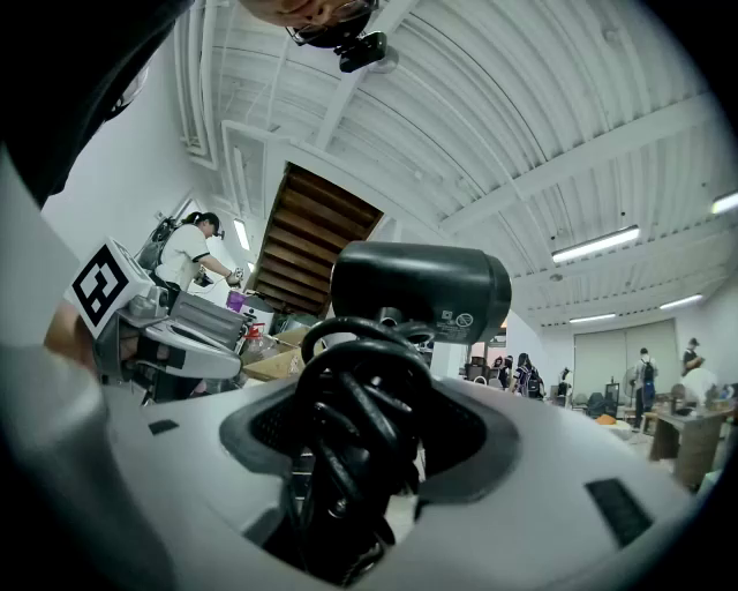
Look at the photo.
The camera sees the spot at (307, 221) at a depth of 209.3 cm.
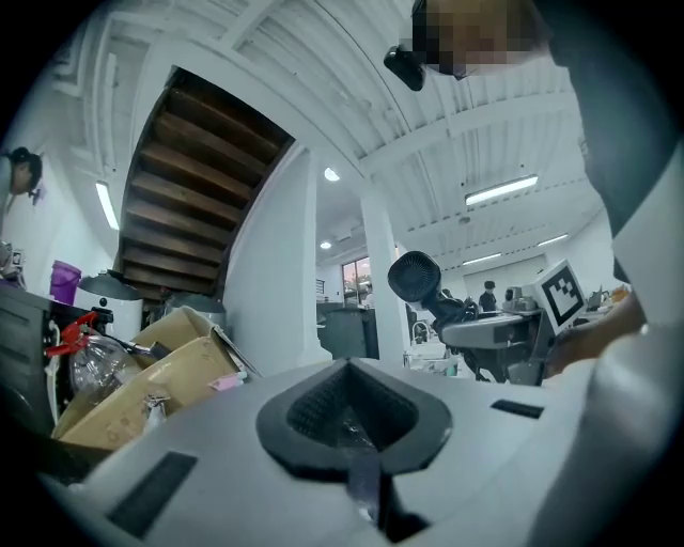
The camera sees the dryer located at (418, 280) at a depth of 20.3 cm.
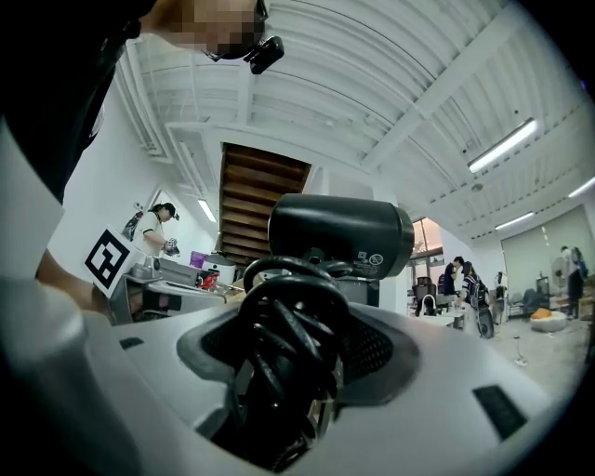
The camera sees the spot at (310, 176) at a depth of 216.8 cm.
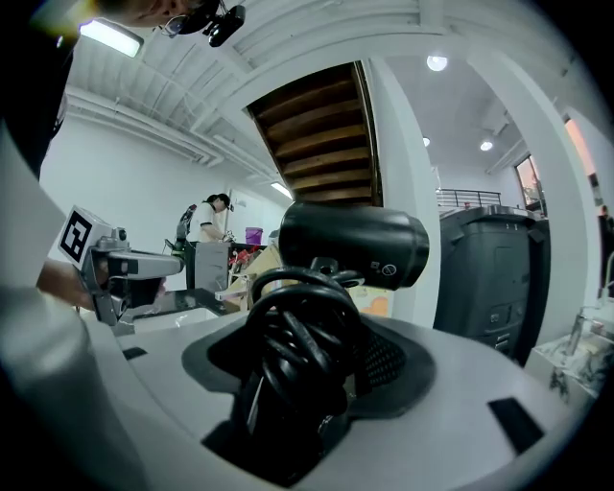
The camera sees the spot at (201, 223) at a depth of 129.2 cm.
